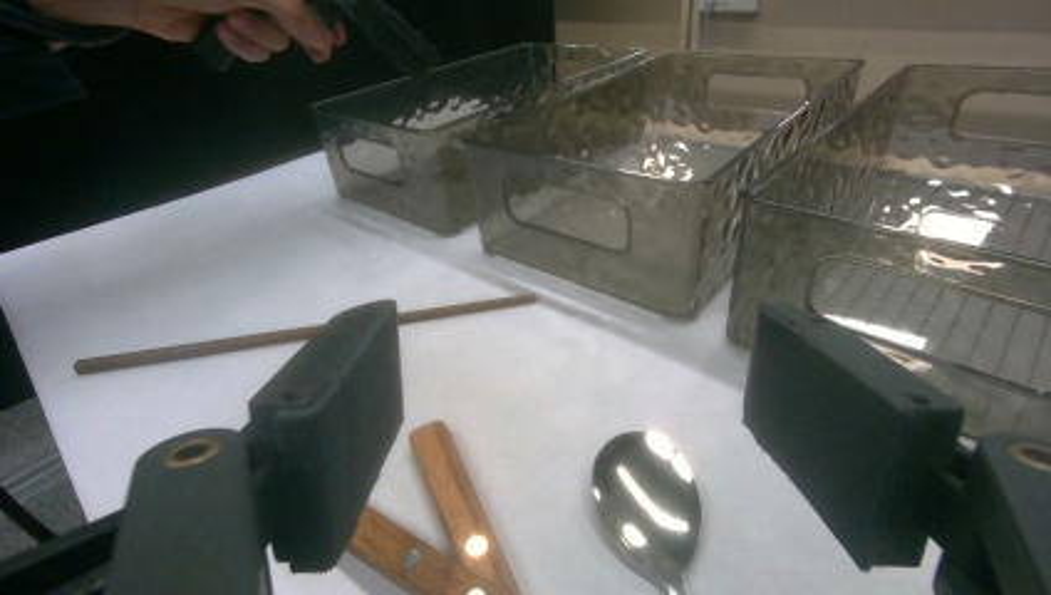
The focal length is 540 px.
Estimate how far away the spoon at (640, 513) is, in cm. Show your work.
Physical span ≈ 3.4 cm
Opposite edges: (598, 513), (700, 513)
Span in the image = 700 - 598 = 102 px
Distance = focal length * physical span / span in the image = 540 * 3.4 / 102 = 18.0 cm
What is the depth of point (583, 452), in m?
0.216
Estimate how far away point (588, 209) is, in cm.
38.8
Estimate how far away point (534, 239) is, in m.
0.317
